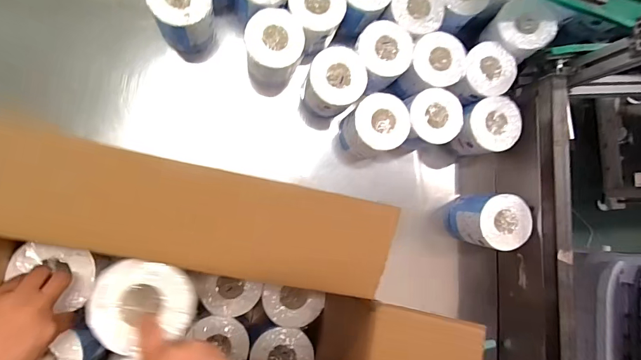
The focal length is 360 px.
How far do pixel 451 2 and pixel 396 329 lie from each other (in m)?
0.580

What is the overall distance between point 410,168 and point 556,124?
0.822 ft

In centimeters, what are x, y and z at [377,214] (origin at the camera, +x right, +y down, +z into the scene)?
(5.7, 3.5, 37.0)

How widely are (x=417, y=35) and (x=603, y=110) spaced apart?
1.608 meters

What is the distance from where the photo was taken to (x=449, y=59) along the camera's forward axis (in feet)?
2.132

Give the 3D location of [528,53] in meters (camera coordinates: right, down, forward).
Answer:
(0.377, -0.231, 0.681)

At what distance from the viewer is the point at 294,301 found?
22.37 inches

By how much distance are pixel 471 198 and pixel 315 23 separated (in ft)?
1.426

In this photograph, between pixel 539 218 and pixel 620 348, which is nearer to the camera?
pixel 539 218

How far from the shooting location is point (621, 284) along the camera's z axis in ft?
2.950

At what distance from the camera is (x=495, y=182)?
30.54 inches

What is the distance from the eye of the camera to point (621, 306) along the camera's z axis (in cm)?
89.6

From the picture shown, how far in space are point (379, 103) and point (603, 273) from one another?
0.759 meters

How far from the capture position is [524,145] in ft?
2.290

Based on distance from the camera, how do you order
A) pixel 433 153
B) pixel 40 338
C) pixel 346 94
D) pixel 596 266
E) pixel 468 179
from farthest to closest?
pixel 596 266, pixel 468 179, pixel 433 153, pixel 346 94, pixel 40 338

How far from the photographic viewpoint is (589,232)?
6.050ft

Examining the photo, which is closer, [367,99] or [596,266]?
[367,99]

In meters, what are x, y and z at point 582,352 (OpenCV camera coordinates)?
(0.657, 0.434, 0.957)

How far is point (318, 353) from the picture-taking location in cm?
55.8

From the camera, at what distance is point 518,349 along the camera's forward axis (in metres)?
0.711

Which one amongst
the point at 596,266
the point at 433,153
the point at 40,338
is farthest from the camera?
the point at 596,266

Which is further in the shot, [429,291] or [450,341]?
[429,291]

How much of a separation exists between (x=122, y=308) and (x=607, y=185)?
2.103 meters
